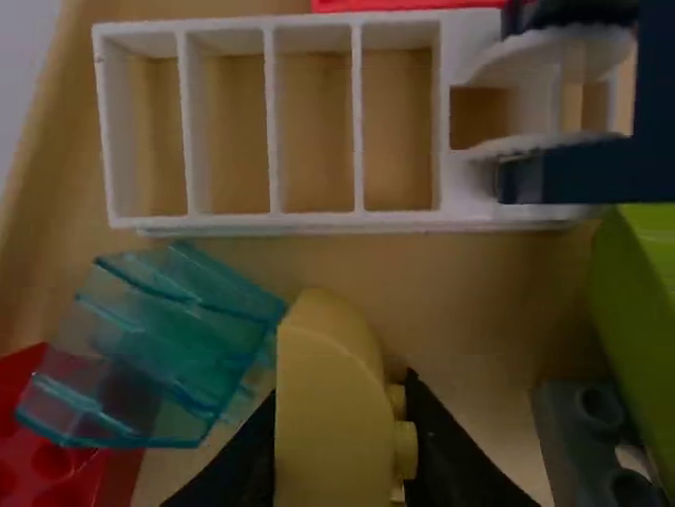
the yellow block near (332, 417) camera range (cm) = 6.9
the point at (119, 151) range from camera (cm) = 8.2
the point at (250, 220) z-depth (cm) = 7.9
the point at (496, 353) observed depth (cm) = 9.5
3D distance between the point at (246, 427) and the yellow block near (332, 417) (cm) = 1.6
direct distance the point at (361, 105)–the point at (119, 151) (cm) = 4.9
distance from camera to the point at (251, 21) (cm) = 7.3
lens-to-point at (246, 427) distance (cm) = 7.2
